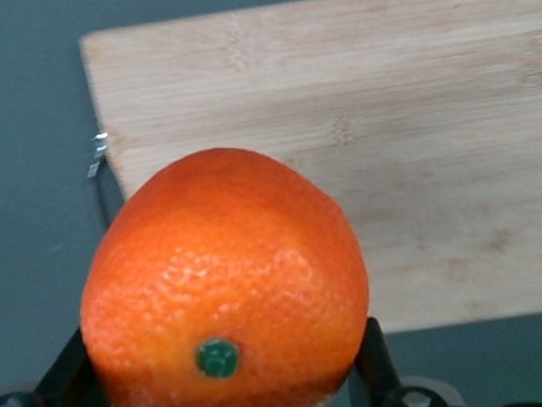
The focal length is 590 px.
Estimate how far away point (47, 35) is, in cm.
36.5
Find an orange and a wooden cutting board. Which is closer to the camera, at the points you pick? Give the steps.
Orange: at (224, 301), depth: about 11.9 cm
Wooden cutting board: at (453, 108), depth: about 37.0 cm
Comparison: 11.9 < 37.0
Closer: orange
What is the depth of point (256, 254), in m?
0.121
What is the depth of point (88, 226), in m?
0.407
